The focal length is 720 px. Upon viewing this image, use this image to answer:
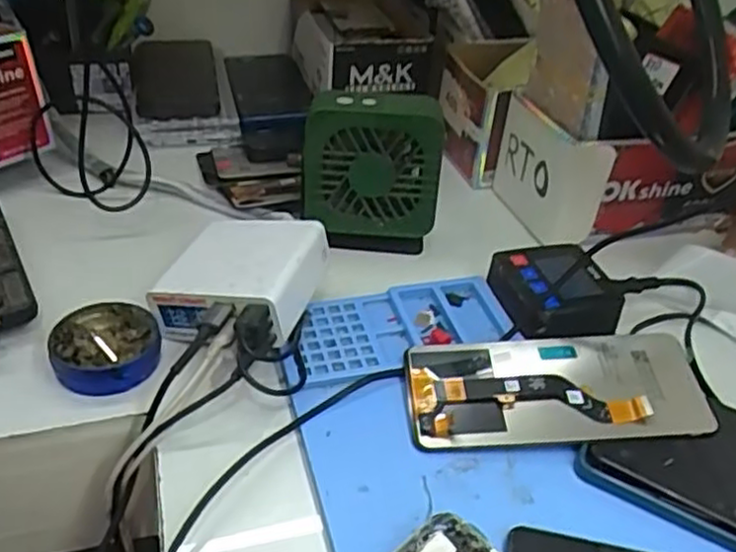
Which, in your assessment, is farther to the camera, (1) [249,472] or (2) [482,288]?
(2) [482,288]

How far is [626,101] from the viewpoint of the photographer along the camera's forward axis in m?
0.423

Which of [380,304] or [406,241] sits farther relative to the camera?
[406,241]

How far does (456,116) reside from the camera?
631 mm

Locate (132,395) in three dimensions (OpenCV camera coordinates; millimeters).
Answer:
(-133, 68, 410)

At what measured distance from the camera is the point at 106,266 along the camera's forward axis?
1.790ft

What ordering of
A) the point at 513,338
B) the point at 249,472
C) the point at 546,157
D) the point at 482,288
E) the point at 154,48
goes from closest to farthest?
1. the point at 249,472
2. the point at 513,338
3. the point at 482,288
4. the point at 546,157
5. the point at 154,48

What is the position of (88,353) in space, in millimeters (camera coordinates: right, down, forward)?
(-162, 45, 418)

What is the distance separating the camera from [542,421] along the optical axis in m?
0.399

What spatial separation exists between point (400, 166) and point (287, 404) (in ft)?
0.609

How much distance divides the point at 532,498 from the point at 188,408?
18.6 centimetres

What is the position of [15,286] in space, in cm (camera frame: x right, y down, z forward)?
(-21.8, 0.7, 44.4)

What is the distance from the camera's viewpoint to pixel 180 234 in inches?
21.52

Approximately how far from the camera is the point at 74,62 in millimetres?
630

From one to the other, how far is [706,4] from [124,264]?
1.497 feet

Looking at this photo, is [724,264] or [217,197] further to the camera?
[217,197]

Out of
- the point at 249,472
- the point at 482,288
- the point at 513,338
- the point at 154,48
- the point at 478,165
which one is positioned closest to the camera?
the point at 249,472

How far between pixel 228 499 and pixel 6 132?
0.350m

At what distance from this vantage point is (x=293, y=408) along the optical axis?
0.416 m

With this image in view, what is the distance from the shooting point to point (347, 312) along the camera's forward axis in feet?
1.523

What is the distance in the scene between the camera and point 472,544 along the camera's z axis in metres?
0.329

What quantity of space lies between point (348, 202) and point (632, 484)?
0.845 ft

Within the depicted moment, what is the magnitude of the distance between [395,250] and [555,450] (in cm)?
20.2
